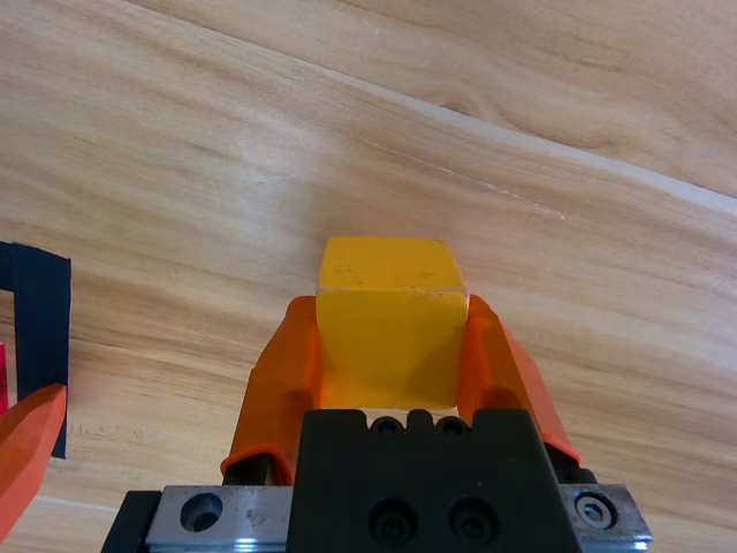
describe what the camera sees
A gripper with orange fingers holds a yellow block over a light wood-grain surface, with part of a black strip outline and another orange tip at the left edge.
Find the distance between the small yellow cube @ x=392, y=311 and the camera. Roughly is fine. Write numbers in words.
twelve centimetres
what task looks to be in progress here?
picking up or placing a yellow block
If I drew a straight line from the spot at pixel x=206, y=277 to the small yellow cube @ x=392, y=311, how long would it be? Roughly is fine. Write numbers in words.
eight centimetres
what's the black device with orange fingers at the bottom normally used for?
gripping and holding objects
